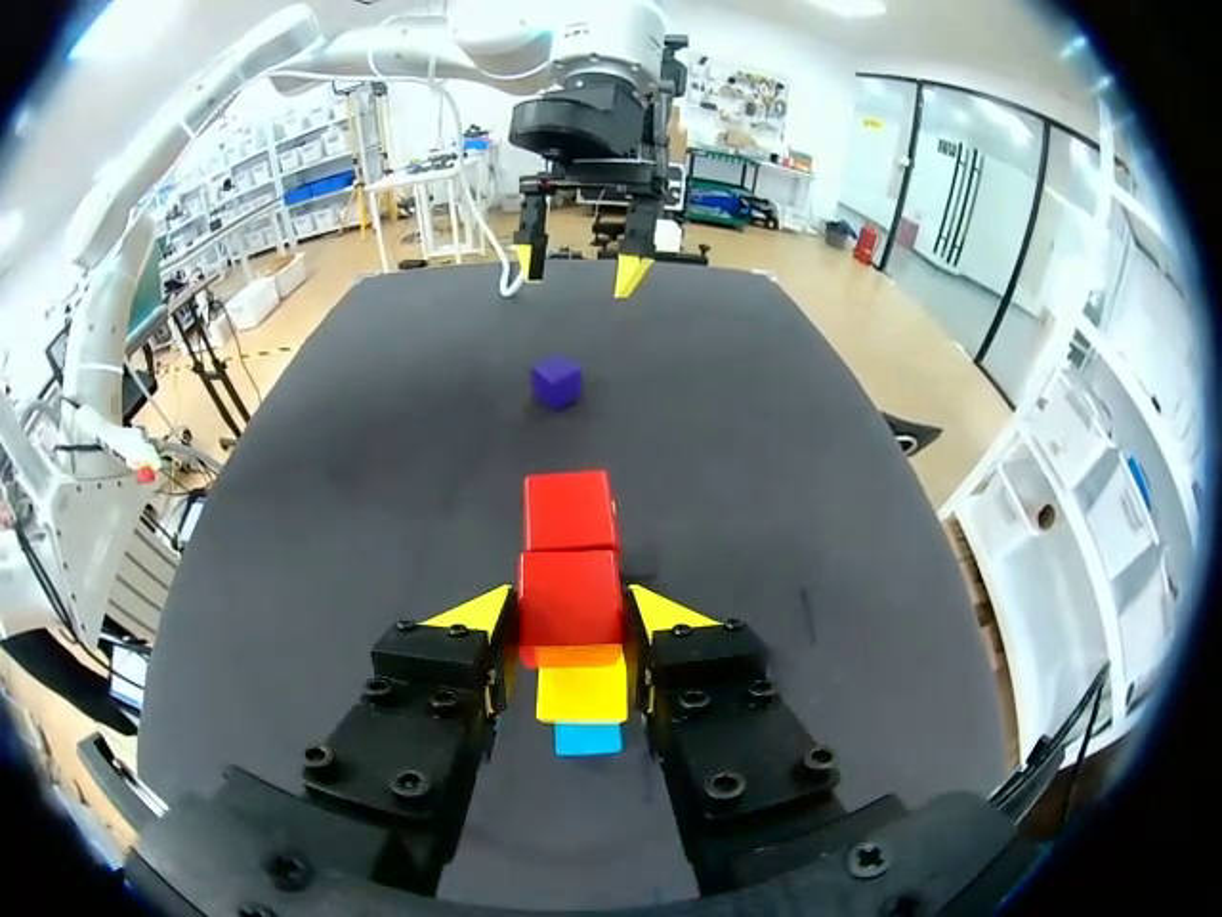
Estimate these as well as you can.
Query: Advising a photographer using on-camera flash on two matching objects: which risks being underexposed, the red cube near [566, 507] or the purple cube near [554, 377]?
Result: The purple cube
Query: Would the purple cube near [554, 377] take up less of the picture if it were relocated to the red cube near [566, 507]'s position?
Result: No
